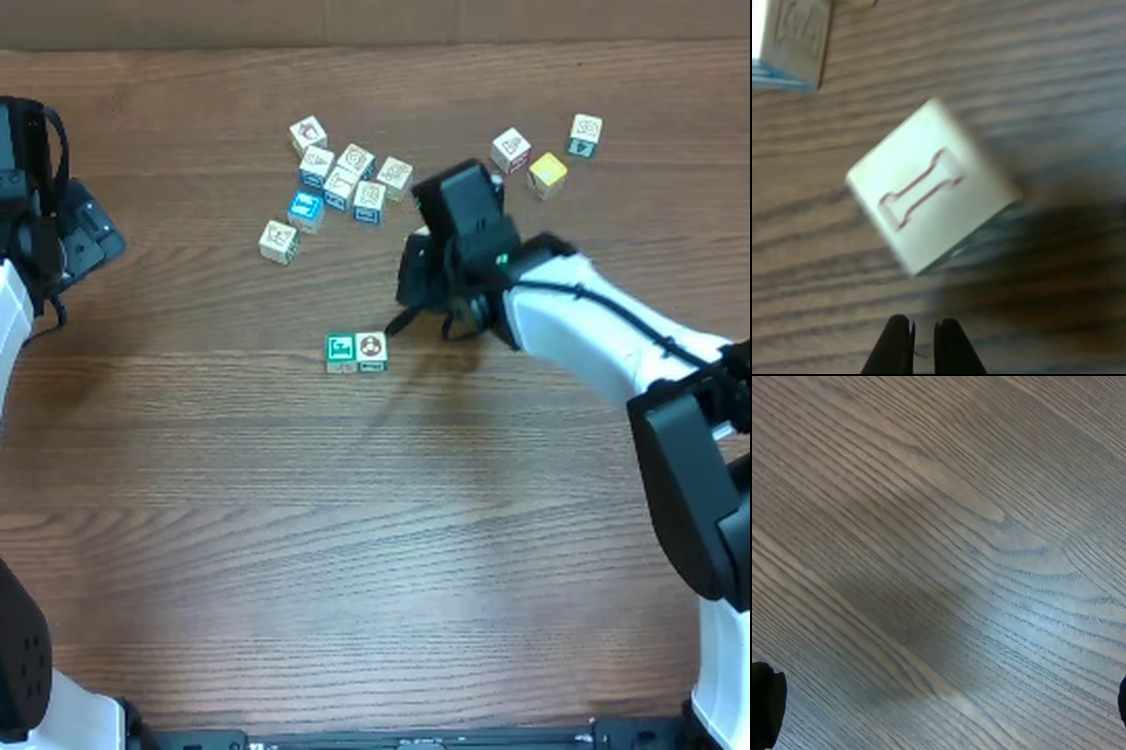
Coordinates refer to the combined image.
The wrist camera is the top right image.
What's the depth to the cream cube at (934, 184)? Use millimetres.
95 millimetres
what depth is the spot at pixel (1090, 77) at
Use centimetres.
11.5 centimetres
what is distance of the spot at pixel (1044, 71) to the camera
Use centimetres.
11.9 centimetres
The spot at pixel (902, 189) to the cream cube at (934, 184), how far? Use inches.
0.3 inches
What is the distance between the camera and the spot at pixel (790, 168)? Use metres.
0.143 metres
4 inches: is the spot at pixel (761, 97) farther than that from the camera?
yes
